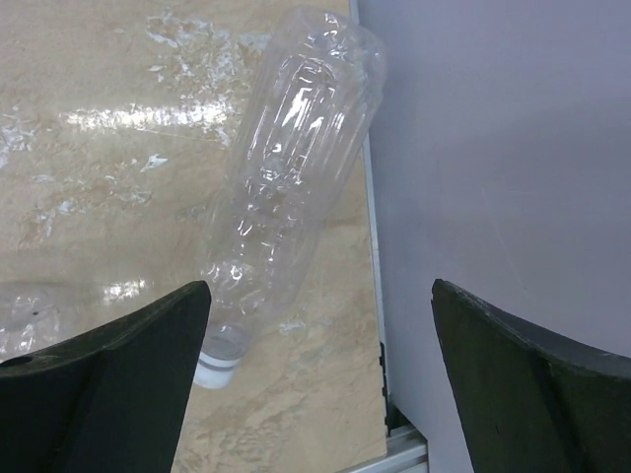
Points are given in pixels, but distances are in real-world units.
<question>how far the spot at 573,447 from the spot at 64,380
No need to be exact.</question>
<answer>9 centimetres</answer>
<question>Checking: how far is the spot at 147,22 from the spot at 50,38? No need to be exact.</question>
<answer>5 centimetres</answer>
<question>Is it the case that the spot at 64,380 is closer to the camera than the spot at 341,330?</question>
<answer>yes</answer>
